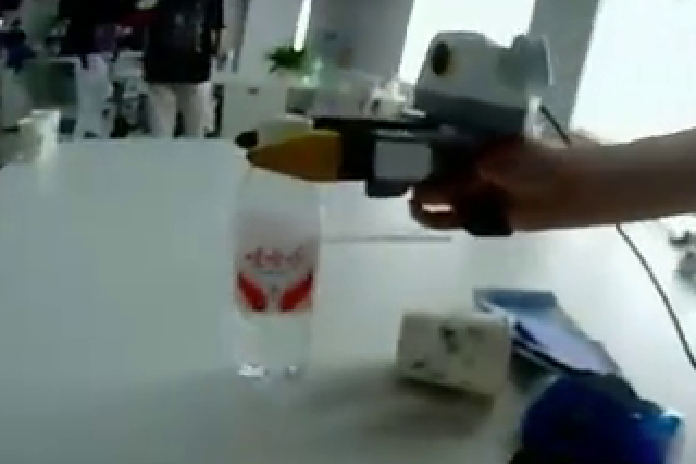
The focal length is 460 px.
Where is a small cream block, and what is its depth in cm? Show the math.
Position in the image: (460, 351)
Edge pixels: (396, 353), (510, 353)
Size in the image = 510 - 396 = 114 px
Physical size ≈ 8.5 cm
Depth = focal length * physical size / size in the image = 460 * 8.5 / 114 = 34.3 cm
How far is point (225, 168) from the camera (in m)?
0.807
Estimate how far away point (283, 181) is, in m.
0.251
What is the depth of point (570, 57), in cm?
263.0
